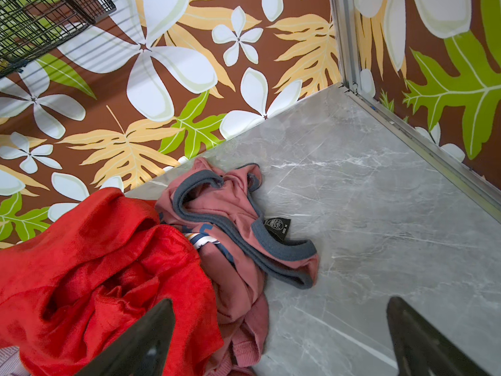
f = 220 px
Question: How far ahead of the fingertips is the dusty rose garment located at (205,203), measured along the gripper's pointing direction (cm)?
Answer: 20.8 centimeters

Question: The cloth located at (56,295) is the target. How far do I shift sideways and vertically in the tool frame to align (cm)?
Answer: 19.0 centimeters left, 7.9 centimeters down

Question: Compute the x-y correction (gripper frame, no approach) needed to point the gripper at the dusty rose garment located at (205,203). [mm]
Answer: 100 millimeters left, 77 millimeters down

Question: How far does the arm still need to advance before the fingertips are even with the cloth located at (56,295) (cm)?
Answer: 7.1 centimeters

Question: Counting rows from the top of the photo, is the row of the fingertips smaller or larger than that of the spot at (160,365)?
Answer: smaller

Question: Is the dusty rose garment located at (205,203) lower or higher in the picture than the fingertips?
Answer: higher

